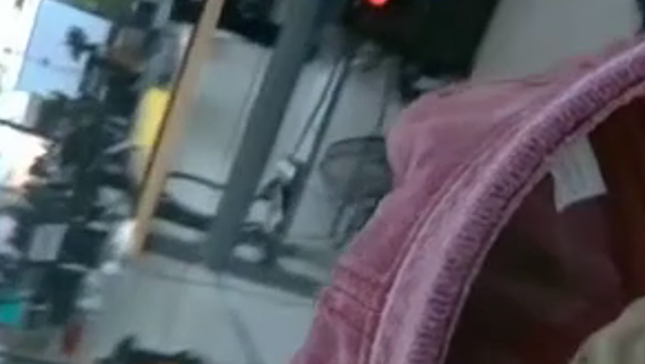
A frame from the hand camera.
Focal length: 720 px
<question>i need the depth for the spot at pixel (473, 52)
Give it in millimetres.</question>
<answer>approximately 2464 millimetres</answer>
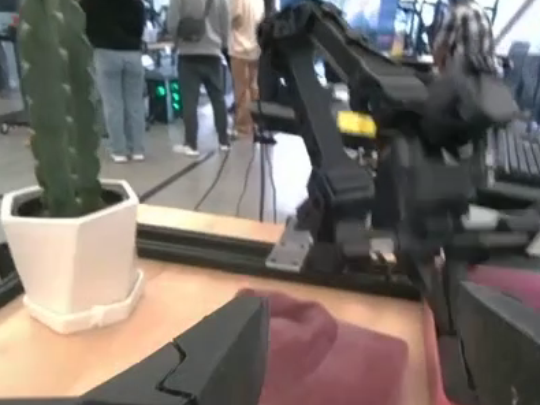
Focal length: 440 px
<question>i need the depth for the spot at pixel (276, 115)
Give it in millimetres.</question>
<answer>approximately 1121 millimetres</answer>
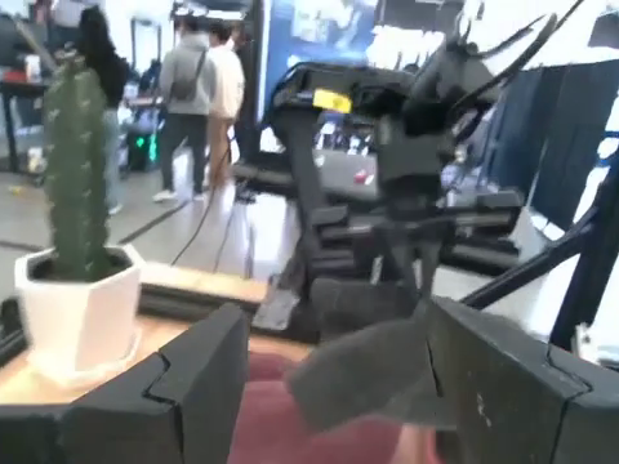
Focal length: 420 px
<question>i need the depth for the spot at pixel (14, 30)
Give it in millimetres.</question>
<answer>approximately 3996 millimetres</answer>
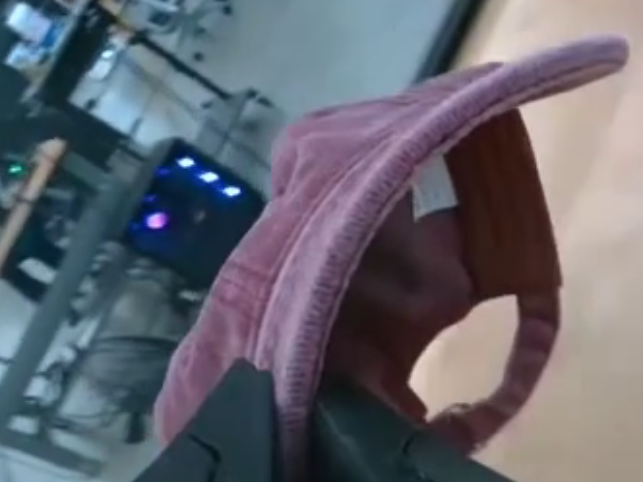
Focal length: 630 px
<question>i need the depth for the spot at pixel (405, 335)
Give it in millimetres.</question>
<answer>approximately 141 millimetres</answer>
